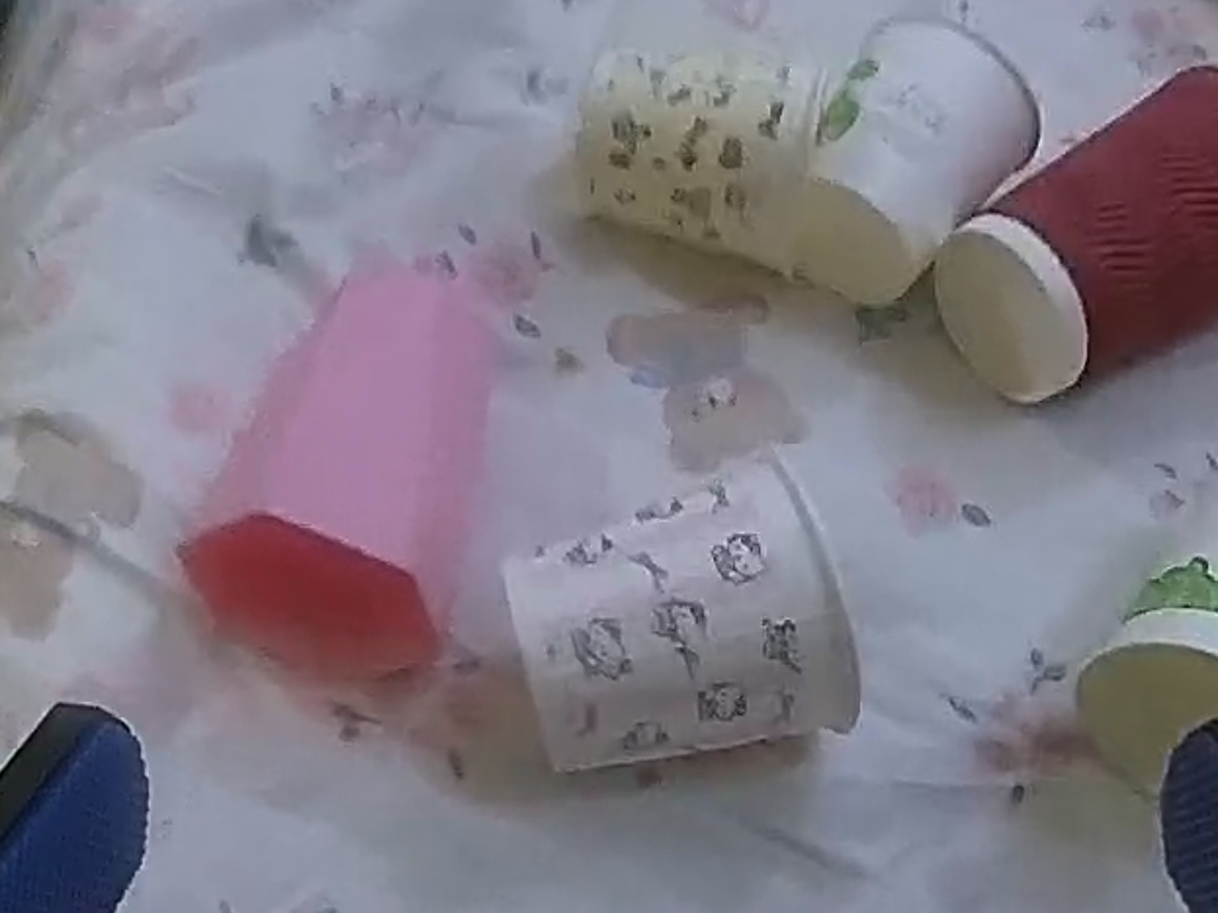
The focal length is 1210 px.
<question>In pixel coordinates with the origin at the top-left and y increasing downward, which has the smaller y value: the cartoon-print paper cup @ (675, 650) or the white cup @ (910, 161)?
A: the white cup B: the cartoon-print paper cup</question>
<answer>A: the white cup</answer>
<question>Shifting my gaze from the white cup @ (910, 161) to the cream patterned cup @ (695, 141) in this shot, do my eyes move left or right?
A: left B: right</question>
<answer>A: left</answer>
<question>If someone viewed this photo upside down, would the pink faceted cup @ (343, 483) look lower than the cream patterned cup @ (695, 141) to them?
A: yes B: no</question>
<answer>B: no</answer>
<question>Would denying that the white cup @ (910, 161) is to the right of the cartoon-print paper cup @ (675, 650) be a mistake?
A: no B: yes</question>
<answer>B: yes</answer>
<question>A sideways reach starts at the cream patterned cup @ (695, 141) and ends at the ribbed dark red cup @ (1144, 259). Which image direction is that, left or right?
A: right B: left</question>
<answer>A: right</answer>
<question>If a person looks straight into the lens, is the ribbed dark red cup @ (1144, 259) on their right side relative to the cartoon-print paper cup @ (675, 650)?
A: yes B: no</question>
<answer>B: no</answer>
